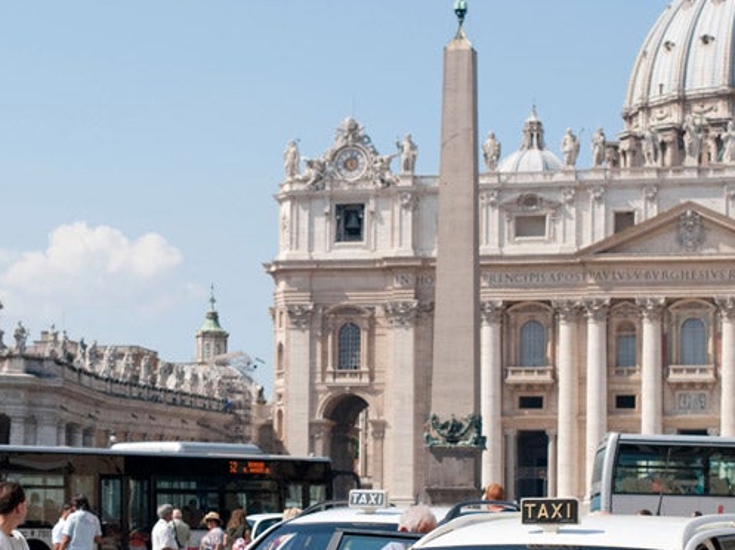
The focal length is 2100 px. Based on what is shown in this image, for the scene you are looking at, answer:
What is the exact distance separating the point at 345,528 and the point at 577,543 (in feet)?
14.3

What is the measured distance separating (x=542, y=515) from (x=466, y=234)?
101ft

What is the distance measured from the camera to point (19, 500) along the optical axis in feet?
39.2

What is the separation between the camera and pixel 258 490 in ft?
130

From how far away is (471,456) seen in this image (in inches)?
1860

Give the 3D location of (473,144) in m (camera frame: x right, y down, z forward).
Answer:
(2.04, -2.51, 40.61)

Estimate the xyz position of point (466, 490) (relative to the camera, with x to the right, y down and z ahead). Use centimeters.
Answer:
(234, 507, 4947)

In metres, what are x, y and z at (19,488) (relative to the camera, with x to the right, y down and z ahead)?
(-2.00, 1.23, 11.99)

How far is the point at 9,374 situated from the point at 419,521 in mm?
59359

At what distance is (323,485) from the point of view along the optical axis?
41.1 m

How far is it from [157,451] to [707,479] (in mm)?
10778

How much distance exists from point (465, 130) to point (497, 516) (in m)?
31.0

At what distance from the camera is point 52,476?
121 ft

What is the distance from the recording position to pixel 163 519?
2722 centimetres

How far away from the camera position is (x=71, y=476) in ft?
122

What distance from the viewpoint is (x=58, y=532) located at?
86.8 feet

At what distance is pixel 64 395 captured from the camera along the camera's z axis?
75.7m
